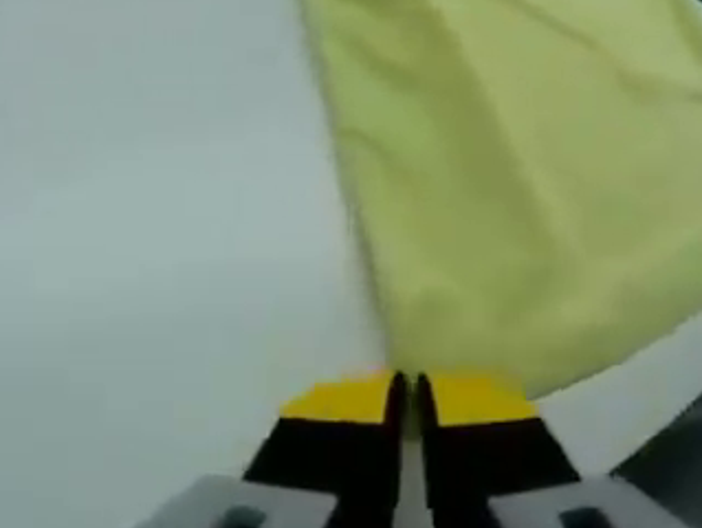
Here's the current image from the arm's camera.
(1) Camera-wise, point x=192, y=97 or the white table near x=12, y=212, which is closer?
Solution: the white table near x=12, y=212
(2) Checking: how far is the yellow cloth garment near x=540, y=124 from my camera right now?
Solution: 17.9 cm
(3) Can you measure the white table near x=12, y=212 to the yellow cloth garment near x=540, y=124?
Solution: 20.6 cm
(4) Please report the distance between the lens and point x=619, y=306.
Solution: 15.9 cm
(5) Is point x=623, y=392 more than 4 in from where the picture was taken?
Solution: yes
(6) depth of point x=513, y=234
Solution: 15.9 cm
